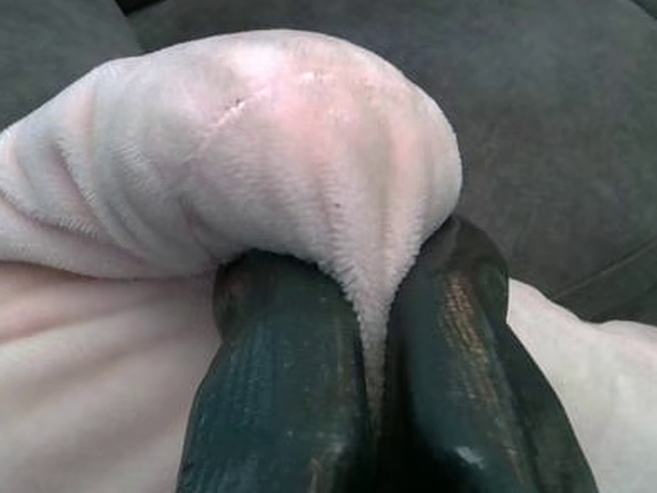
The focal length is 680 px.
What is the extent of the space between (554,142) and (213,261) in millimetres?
489

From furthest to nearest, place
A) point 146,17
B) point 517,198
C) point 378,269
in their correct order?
1. point 146,17
2. point 517,198
3. point 378,269

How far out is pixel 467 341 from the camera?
0.065 meters

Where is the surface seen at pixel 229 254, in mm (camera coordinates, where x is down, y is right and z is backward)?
(1, -12, -85)

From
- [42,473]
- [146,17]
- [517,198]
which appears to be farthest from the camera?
[146,17]

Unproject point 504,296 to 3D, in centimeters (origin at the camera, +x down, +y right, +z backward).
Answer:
(0.5, 1.9, -7.4)

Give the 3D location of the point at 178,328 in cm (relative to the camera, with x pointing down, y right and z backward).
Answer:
(1.4, -2.5, -11.4)

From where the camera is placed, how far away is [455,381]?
6.2 centimetres

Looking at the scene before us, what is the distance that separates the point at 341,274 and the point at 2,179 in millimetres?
71

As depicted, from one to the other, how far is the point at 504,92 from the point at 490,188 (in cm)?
9.6

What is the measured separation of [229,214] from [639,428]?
127 millimetres

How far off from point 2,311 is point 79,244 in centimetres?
2.2

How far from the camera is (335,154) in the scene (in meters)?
0.073

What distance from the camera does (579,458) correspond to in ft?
0.209

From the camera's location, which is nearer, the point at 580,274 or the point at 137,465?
the point at 137,465

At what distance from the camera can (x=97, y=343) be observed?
11.4cm

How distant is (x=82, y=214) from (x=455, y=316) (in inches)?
2.46

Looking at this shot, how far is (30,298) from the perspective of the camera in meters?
0.116

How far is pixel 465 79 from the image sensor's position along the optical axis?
563 mm

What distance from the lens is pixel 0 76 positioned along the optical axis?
17.17 inches

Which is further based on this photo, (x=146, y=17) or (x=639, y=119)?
(x=146, y=17)

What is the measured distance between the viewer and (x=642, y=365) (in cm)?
17.2

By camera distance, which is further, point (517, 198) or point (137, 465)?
point (517, 198)
